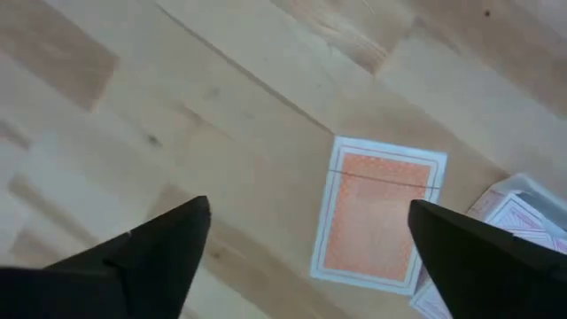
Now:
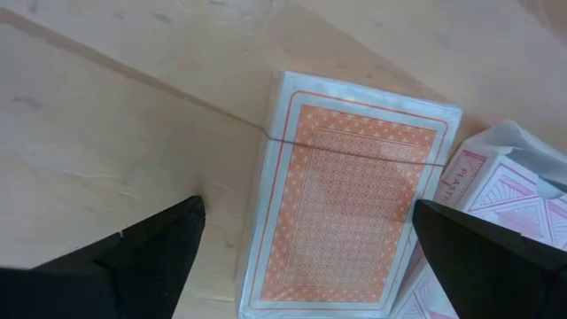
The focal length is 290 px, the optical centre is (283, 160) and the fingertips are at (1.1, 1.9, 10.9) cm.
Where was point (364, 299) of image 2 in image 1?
[393, 277]
